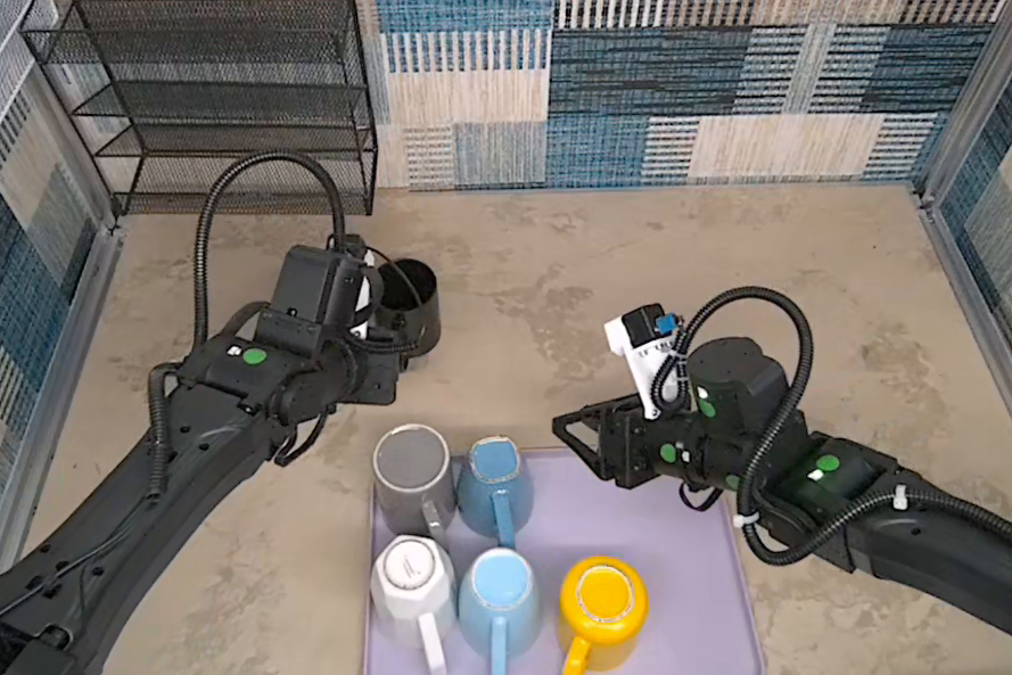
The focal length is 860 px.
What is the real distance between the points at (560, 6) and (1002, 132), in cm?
59.7
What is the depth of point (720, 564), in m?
0.890
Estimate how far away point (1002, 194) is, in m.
1.116
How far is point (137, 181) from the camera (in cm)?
114.3
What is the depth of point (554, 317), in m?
1.099
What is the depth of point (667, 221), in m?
1.208
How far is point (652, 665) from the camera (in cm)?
83.1
